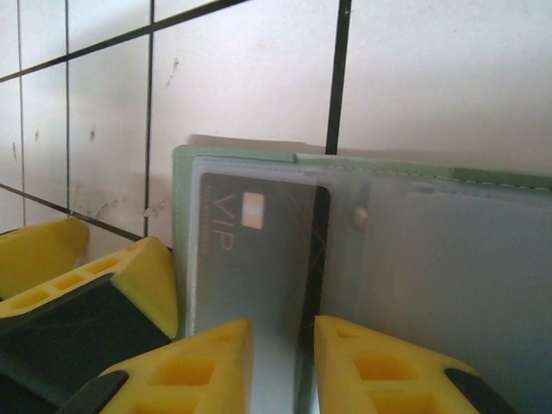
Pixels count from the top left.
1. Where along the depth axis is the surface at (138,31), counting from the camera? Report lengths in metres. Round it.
The surface at (138,31) has a depth from the camera of 0.16 m.
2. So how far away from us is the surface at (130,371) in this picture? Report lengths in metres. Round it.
The range from the camera to the surface at (130,371) is 0.06 m.
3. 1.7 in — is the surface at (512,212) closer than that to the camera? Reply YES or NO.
NO
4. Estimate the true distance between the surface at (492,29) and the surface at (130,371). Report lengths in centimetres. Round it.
The 3D distance between the surface at (492,29) and the surface at (130,371) comes to 10 cm.
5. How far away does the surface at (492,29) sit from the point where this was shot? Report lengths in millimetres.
The range from the camera to the surface at (492,29) is 72 mm.
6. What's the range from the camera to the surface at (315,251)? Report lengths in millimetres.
From the lens, the surface at (315,251) is about 97 mm away.
